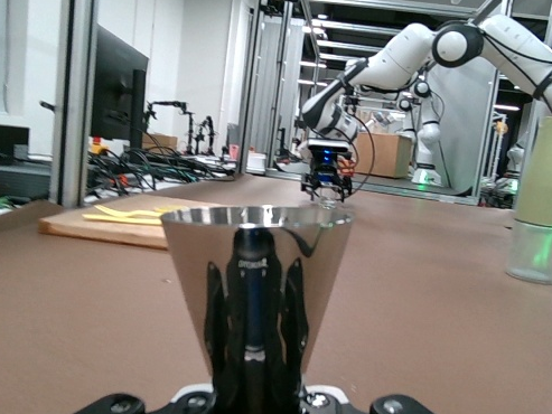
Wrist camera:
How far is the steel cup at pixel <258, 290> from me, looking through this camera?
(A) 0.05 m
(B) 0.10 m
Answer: B
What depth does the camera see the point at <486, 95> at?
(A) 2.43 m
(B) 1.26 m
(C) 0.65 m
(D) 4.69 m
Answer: A
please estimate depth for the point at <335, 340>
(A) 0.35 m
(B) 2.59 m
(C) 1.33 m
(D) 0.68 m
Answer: A
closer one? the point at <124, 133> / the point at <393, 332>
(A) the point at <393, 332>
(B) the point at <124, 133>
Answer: A
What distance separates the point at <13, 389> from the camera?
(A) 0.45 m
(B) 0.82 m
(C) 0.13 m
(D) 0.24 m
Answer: D
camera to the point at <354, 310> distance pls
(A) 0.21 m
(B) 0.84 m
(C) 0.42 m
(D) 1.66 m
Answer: C
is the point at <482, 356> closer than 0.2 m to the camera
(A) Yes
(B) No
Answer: B
